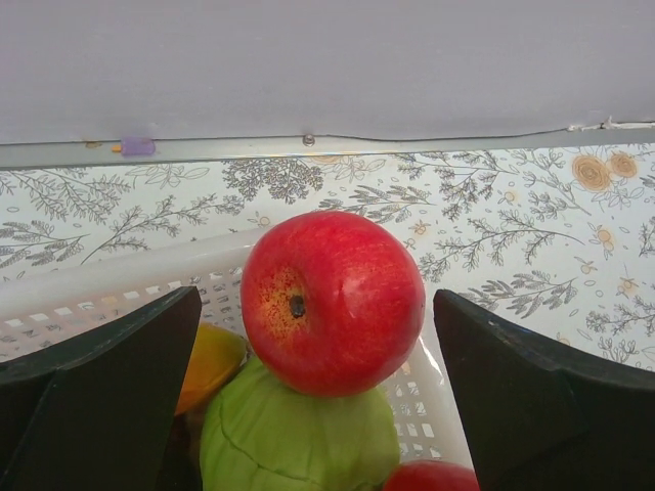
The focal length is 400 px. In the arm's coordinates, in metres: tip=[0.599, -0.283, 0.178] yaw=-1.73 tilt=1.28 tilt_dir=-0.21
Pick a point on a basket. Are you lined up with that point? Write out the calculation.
Basket: at (55, 306)
Going straight down, the gripper lands at: (315, 297)
Gap right in the picture ≈ -0.112 m
Gap up in the picture ≈ 0.004 m
Picture right, in the arm's axes = (cos(yaw), sin(yaw)) = (cos(-1.73), sin(-1.73)) = (-0.159, -0.987)
Picture up, in the arm's axes = (-sin(yaw), cos(yaw)) = (0.987, -0.159)
Move = gap right × picture right + gap up × picture up = -0.112 × (-0.159, -0.987) + 0.004 × (0.987, -0.159) = (0.022, 0.110) m
New position = tip + move = (0.599, -0.283) + (0.022, 0.110) = (0.621, -0.173) m
Distance to move = √(0.022² + 0.110²) = 0.112 m
Lined up (within 0.02 m)? 0.112 ≥ 0.02, so no
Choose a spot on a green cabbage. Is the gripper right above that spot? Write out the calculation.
Green cabbage: at (271, 437)
Going straight down, the gripper lands at: (315, 297)
Gap right in the picture ≈ -0.011 m
Gap up in the picture ≈ -0.049 m
Picture right, in the arm's axes = (cos(yaw), sin(yaw)) = (cos(-1.73), sin(-1.73)) = (-0.159, -0.987)
Picture up, in the arm's axes = (-sin(yaw), cos(yaw)) = (0.987, -0.159)
Move = gap right × picture right + gap up × picture up = -0.011 × (-0.159, -0.987) + (-0.049) × (0.987, -0.159) = (-0.047, 0.019) m
New position = tip + move = (0.599, -0.283) + (-0.047, 0.019) = (0.552, -0.264) m
Distance to move = √((-0.047)² + 0.019²) = 0.051 m
Lined up (within 0.02 m)? 0.051 ≥ 0.02, so no
